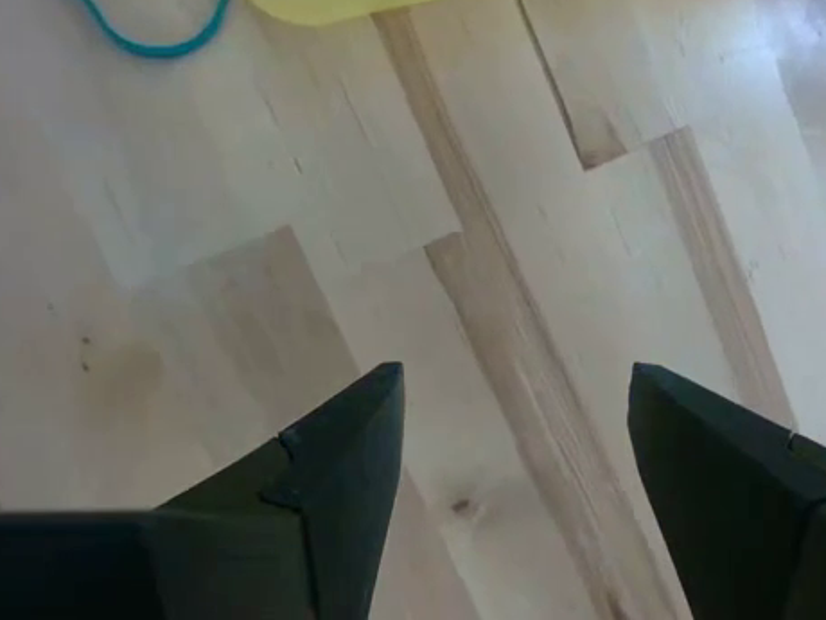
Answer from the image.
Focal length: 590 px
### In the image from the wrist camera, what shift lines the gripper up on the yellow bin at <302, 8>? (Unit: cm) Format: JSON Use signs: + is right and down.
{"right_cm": -5.6, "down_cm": -7.3}

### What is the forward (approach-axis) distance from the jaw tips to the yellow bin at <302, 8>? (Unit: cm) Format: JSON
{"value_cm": 7.6}

